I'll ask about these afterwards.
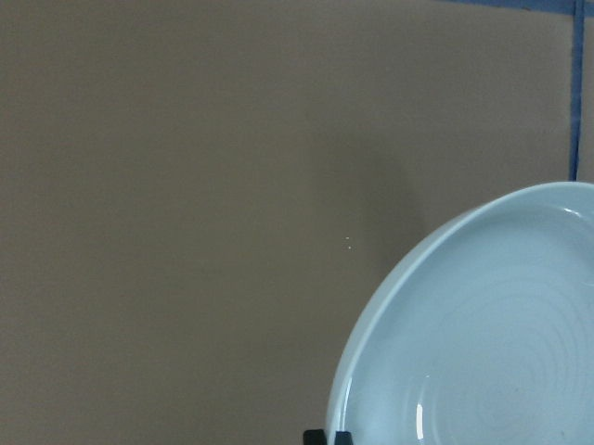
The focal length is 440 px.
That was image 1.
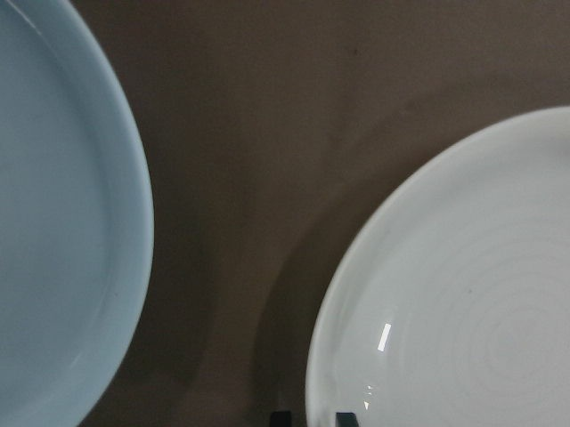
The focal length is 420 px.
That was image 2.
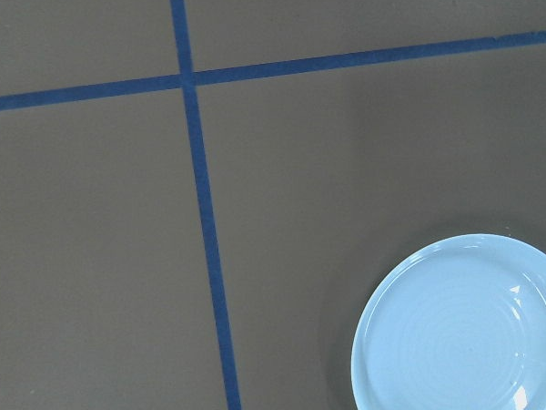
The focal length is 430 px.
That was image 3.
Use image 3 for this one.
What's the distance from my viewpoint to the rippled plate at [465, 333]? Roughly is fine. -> ~13 in.
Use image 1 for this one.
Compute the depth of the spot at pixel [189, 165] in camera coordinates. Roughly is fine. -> ~9 in.
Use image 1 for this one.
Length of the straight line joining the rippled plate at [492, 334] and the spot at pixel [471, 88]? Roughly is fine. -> ~7 in.
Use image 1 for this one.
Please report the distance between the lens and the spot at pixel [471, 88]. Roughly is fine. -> ~11 in.
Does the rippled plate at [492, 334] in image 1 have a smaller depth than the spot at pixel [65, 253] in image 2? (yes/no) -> No.
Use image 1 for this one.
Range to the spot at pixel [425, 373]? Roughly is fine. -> ~6 in.
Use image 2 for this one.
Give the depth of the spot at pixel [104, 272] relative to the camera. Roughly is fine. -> ~5 in.
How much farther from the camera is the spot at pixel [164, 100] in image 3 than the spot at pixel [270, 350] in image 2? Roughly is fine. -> 6 in.
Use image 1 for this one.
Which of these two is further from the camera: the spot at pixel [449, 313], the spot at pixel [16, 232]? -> The spot at pixel [16, 232].
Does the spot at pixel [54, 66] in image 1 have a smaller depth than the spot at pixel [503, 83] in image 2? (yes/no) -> No.
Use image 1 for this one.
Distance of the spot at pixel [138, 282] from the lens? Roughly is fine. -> ~9 in.
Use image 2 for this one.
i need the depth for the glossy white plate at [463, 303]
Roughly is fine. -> ~6 in.
